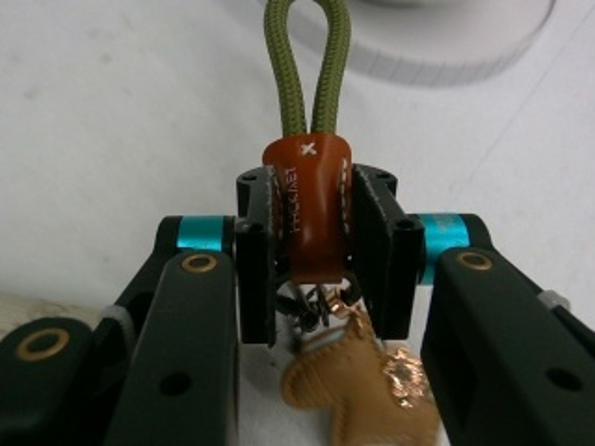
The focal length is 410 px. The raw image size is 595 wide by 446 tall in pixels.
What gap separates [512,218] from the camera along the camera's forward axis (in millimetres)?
172

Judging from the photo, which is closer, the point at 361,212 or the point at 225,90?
the point at 361,212

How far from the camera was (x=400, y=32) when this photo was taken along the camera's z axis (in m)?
0.182

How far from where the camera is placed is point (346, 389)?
0.127 m

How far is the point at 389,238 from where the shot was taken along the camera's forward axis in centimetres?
8.4

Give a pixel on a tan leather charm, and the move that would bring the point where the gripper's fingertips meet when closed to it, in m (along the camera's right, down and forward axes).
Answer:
[359, 394], offset (0.015, 0.047, 0.014)

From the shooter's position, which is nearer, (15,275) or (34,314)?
(34,314)

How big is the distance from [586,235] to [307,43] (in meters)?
0.147

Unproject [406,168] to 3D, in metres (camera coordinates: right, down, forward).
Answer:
(0.045, -0.023, 0.171)

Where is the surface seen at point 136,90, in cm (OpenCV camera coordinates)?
(-6.5, -5.4, 16.1)

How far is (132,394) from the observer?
0.159 feet

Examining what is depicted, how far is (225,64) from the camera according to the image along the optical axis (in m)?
0.174

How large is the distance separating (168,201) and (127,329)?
83mm

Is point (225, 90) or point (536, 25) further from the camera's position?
point (536, 25)

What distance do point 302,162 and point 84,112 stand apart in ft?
0.318

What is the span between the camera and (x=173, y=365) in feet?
0.173

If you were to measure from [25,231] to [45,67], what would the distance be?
0.230 feet

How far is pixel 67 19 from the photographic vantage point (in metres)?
0.167
